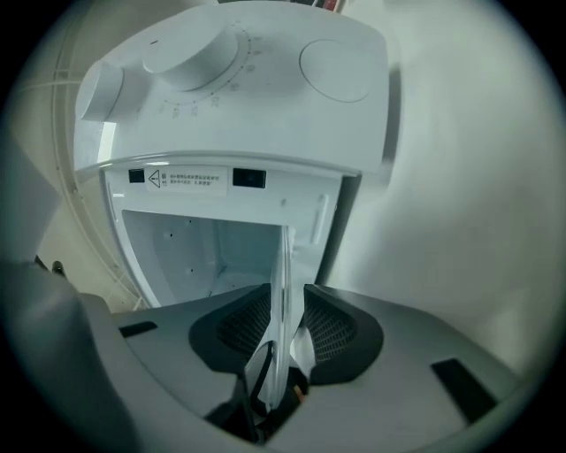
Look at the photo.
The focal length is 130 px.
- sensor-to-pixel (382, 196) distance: 75 millimeters
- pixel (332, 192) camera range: 90 millimeters
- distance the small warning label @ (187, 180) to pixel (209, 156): 33 millimeters
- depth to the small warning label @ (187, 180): 77 millimeters
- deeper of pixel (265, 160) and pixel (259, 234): Pixel (259, 234)
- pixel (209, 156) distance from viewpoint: 60 millimeters
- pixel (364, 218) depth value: 92 millimeters
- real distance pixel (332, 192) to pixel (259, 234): 299 millimeters
